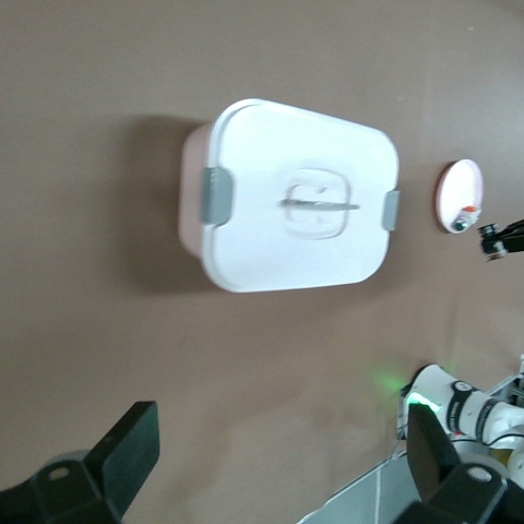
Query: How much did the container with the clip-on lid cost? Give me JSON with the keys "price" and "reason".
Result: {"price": null, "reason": "I can't tell what it cost from the image, as no price is visible."}
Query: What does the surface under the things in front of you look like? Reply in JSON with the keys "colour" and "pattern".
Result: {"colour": "brownish beige", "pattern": "plain"}
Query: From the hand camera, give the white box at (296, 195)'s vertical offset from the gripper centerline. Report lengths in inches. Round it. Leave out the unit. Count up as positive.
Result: +5
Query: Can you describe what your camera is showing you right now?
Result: A lidded white storage box with grey side clips sits on a plain brownish surface, with a small round pale dish holding something small beside it. Dark gripper fingers show at the bottom of the view, and part of a white robotic arm with a green light is at the lower right.
